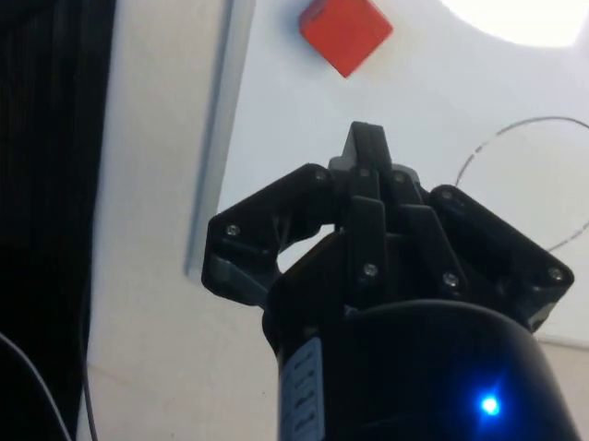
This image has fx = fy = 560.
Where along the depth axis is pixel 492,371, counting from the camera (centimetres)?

10.7 centimetres.

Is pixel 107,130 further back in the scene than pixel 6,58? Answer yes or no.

No.

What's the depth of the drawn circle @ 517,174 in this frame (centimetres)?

54.2 centimetres.

